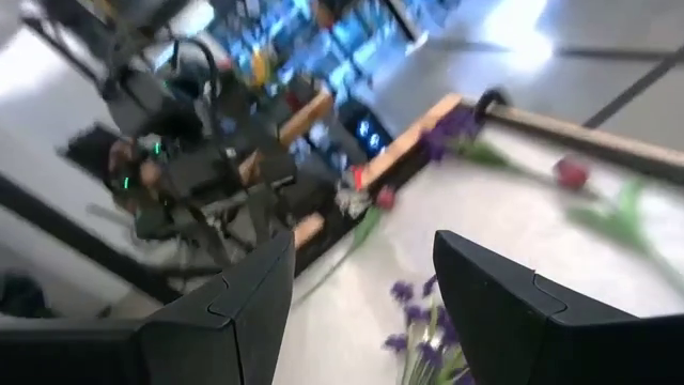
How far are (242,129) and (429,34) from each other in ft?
12.895

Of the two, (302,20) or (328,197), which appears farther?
(302,20)

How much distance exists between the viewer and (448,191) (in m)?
0.644

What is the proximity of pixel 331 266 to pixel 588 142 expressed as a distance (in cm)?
49.3

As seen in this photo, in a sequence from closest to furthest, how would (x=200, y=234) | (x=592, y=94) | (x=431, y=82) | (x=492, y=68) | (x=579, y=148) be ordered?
(x=200, y=234) → (x=579, y=148) → (x=592, y=94) → (x=492, y=68) → (x=431, y=82)

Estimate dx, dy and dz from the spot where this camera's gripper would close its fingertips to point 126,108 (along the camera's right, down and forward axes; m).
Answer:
(-0.216, -0.096, 0.223)

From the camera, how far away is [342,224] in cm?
76.1

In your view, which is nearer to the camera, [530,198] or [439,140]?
[530,198]

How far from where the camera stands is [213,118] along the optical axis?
408 mm

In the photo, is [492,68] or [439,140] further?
[492,68]

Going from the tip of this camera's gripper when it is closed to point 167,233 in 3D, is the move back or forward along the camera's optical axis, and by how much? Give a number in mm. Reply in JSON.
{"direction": "forward", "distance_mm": 271}

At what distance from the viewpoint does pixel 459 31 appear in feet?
11.633

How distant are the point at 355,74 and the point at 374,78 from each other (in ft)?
0.905

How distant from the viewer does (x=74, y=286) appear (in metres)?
3.539

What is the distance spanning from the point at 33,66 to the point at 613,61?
469.5 centimetres

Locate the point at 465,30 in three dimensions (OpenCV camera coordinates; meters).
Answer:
(1.252, -1.581, 3.444)

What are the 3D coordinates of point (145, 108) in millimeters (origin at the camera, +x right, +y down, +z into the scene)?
(-184, -77, 328)

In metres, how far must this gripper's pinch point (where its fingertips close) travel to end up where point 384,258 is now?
0.541

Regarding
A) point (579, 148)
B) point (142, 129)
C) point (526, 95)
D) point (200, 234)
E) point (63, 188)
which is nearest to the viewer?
point (142, 129)

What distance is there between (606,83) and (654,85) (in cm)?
21.3

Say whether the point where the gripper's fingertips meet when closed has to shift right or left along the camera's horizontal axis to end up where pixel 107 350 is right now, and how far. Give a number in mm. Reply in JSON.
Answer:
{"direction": "left", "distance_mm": 33}

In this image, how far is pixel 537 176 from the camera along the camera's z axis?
0.530 m

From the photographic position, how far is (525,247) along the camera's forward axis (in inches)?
18.20

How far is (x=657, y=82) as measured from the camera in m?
1.557

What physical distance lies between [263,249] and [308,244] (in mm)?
737

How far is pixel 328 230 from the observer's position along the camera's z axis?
79.4cm

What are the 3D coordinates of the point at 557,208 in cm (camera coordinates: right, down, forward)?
(29.6, 2.5, 47.0)
